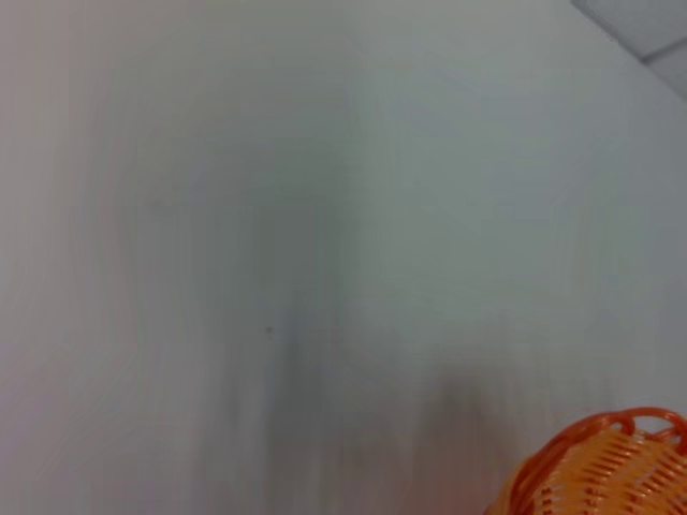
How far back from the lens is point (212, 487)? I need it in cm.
17.4 centimetres
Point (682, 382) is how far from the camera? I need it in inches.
15.8 inches
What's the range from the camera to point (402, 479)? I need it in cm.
22.1 centimetres
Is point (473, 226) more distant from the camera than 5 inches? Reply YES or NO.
YES
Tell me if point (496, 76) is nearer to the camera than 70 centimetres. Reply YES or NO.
YES
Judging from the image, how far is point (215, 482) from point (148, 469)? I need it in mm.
19 millimetres
